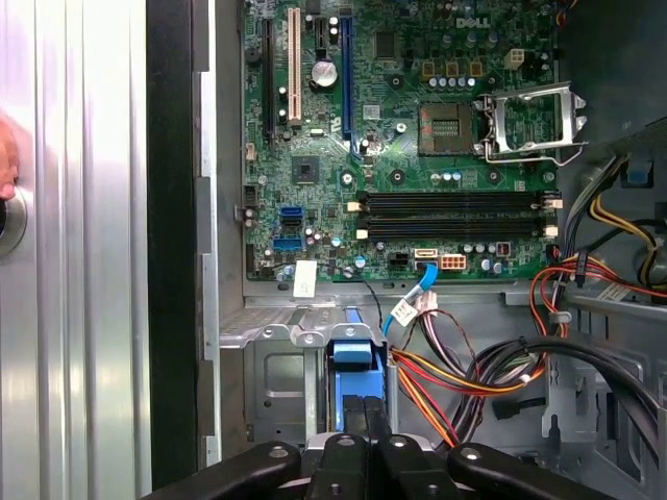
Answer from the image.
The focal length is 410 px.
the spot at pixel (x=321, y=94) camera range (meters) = 0.32
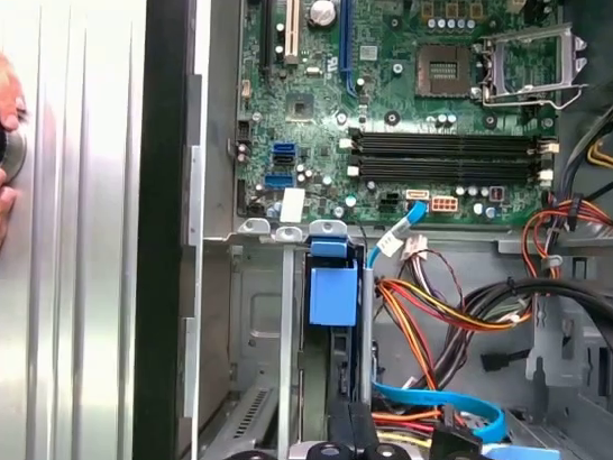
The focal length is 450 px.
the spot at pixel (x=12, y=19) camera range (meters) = 0.39
